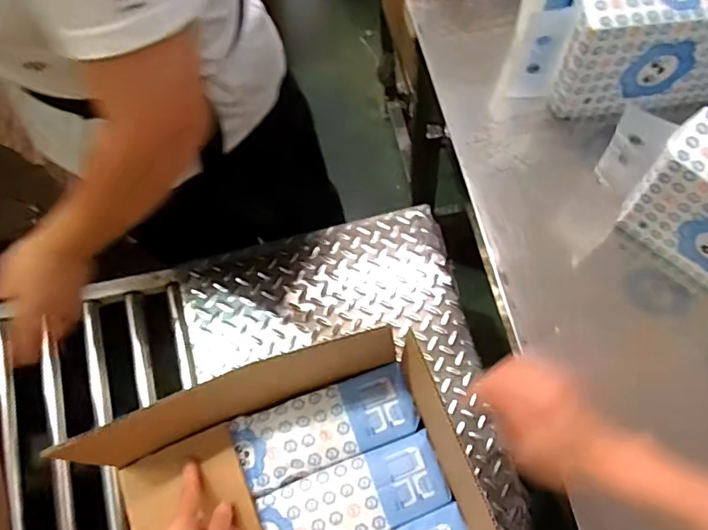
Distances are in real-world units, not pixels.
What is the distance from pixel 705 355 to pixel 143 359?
1.03 m

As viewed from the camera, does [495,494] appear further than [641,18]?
Yes

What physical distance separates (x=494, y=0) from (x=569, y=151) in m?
0.29

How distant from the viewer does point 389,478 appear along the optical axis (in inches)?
22.14

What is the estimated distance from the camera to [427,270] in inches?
41.56

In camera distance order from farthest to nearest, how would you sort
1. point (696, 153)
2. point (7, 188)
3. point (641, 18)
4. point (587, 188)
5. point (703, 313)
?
point (7, 188), point (587, 188), point (703, 313), point (641, 18), point (696, 153)

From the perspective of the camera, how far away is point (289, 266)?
3.596ft

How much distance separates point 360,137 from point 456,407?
1.42 m

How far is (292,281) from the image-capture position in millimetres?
1083

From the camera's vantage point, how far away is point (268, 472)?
0.58m

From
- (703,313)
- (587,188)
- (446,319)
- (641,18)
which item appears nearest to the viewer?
(641,18)

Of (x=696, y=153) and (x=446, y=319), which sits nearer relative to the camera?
(x=696, y=153)

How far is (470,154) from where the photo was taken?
0.76 metres

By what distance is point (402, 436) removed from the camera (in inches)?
22.88

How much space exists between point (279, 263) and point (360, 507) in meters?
0.63

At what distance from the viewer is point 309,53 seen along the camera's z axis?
241.9cm

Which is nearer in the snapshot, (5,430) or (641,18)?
(641,18)

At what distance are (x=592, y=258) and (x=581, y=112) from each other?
0.23 metres

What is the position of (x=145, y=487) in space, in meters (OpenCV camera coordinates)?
(-0.230, 0.255, 0.596)

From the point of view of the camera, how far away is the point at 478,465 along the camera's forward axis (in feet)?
2.93

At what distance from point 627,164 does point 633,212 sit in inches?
2.82

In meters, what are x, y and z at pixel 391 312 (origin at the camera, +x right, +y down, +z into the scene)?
(0.081, 0.100, 1.020)

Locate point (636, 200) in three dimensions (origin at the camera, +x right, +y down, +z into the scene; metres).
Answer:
(0.389, -0.088, 0.661)
